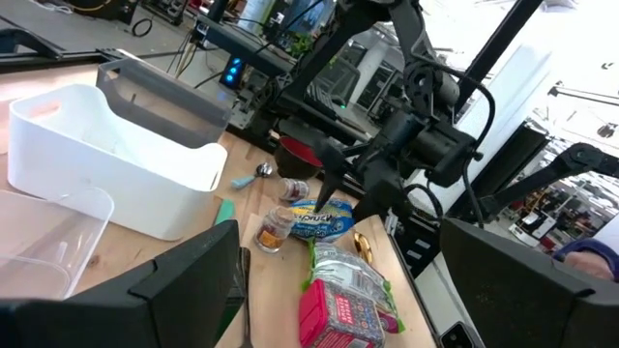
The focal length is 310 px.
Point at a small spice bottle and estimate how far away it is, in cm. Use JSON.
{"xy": [278, 221], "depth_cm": 41.9}
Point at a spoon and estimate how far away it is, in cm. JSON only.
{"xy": [263, 169], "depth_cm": 62.8}
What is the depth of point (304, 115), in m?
1.25
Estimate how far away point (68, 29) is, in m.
3.09
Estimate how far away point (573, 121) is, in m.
3.64
